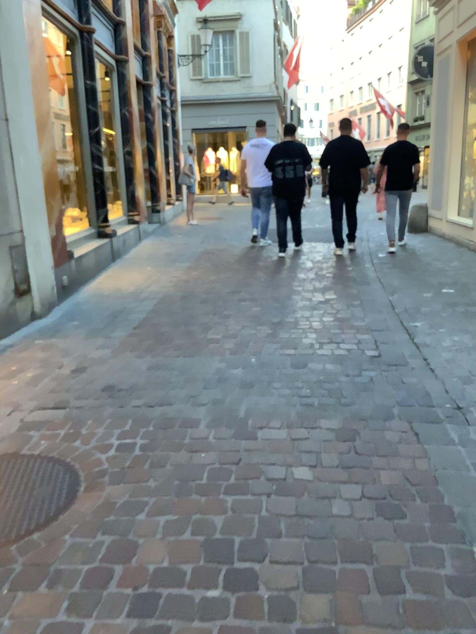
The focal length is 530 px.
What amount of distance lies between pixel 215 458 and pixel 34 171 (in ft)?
10.5

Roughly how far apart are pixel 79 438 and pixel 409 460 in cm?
152

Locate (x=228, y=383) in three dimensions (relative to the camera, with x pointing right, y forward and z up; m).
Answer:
(-0.05, 3.12, -0.43)

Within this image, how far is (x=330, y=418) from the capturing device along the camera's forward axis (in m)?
2.64

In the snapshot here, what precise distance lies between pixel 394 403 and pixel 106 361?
6.19 feet

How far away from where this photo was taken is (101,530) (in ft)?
6.19

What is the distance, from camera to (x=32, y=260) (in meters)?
4.51

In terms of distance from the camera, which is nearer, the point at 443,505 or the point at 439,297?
the point at 443,505

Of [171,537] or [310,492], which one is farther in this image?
[310,492]

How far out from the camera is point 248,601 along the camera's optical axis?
1.53 m

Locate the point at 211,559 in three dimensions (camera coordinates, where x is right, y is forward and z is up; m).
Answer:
(-0.08, 1.70, -0.80)

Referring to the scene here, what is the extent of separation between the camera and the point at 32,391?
318 cm

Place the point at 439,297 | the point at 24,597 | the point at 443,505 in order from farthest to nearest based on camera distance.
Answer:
1. the point at 439,297
2. the point at 443,505
3. the point at 24,597

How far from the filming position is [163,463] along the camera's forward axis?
2.30m

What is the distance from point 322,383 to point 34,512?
1673 mm

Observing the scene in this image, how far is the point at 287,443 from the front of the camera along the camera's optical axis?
7.93 ft

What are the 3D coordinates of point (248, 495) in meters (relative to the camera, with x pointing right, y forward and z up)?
(0.04, 2.03, -0.71)

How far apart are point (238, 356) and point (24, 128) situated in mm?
2593

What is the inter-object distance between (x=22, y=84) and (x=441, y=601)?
176 inches

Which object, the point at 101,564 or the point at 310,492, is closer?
the point at 101,564

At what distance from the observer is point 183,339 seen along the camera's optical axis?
396 cm

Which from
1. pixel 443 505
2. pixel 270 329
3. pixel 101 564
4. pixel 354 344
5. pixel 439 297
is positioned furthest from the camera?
pixel 439 297

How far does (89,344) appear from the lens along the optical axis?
3.95 meters
